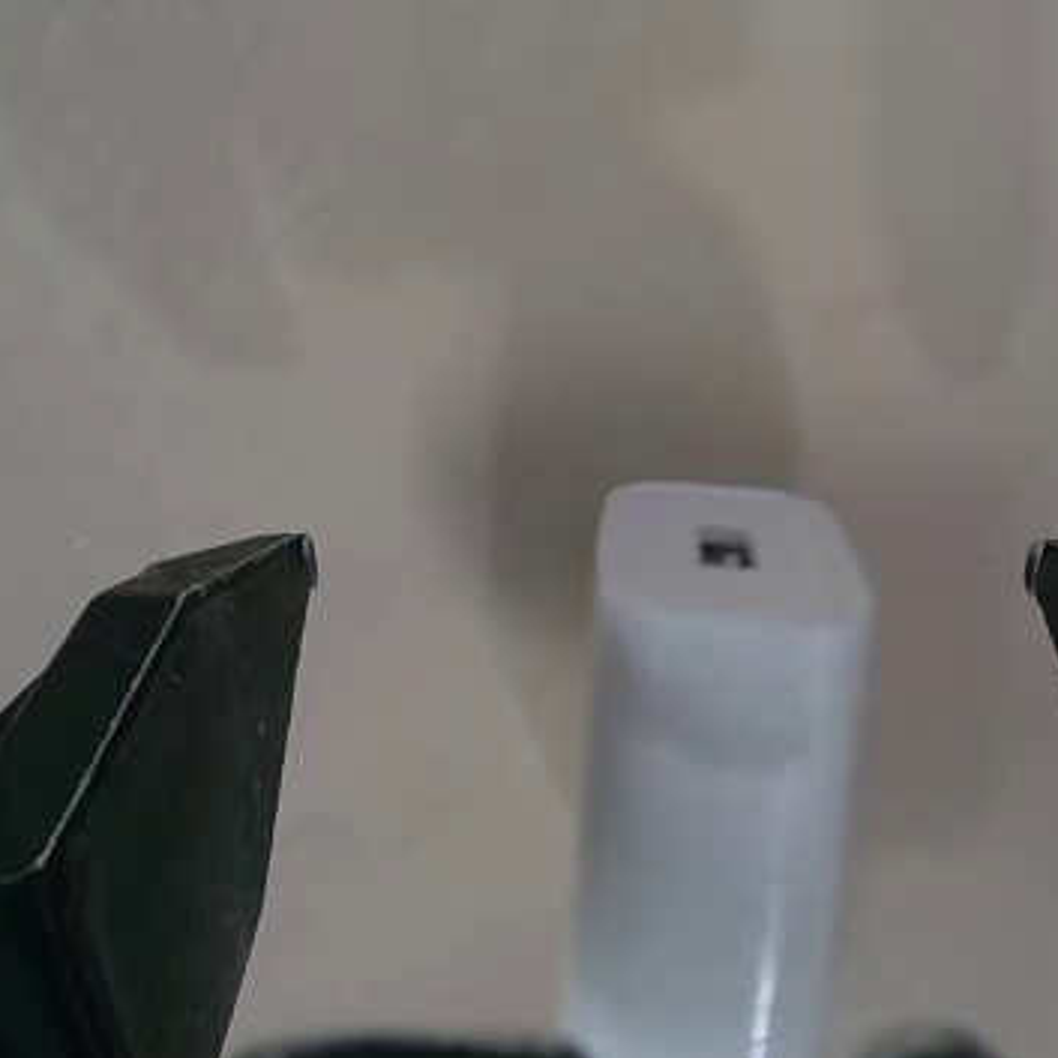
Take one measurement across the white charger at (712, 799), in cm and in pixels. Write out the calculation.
True size: about 2.3 cm
Edge pixels: (587, 791), (850, 808)
Apparent size = sqrt((850 - 587)^2 + (808 - 791)^2) = 264 px
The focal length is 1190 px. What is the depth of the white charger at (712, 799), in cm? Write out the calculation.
Distance from the camera = focal length * true size / apparent size = 1190 * 2.3 / 264 = 10.4 cm
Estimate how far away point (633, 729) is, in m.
0.10
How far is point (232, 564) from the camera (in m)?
0.09
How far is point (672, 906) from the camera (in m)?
0.10
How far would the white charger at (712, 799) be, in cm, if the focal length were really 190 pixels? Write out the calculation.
Distance from the camera = focal length * true size / apparent size = 190 * 2.3 / 264 = 1.7 cm
